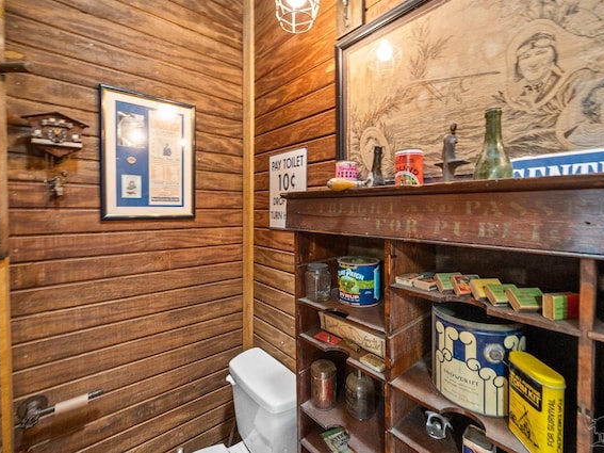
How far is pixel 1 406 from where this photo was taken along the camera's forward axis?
113 cm

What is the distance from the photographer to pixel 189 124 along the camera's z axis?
5.29ft

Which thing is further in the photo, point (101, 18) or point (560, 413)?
point (101, 18)

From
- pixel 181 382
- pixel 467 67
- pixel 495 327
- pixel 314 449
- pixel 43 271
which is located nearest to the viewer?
pixel 495 327

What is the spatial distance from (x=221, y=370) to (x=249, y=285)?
55 centimetres

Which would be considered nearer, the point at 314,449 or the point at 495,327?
the point at 495,327

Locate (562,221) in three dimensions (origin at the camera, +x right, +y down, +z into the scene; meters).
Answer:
(0.44, -0.01, 0.47)

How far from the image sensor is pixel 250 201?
183 centimetres

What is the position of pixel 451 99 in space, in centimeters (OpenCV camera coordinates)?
(46, -39, 86)

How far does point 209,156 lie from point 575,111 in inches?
63.0

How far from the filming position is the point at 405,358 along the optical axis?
0.80m

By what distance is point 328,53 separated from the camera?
130 cm

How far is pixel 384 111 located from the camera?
41.4 inches

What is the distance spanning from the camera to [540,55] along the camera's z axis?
697mm

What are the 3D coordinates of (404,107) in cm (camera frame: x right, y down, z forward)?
(36, -42, 99)

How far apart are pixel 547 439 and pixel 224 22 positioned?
2.26 m

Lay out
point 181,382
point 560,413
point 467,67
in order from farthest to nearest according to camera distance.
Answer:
point 181,382, point 467,67, point 560,413

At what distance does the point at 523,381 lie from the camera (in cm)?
56

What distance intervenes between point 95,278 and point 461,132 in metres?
1.66

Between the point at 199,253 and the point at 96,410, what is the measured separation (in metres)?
0.88

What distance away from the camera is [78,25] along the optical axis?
1.31 meters

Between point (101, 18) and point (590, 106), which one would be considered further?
point (101, 18)

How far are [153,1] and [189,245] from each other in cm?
130
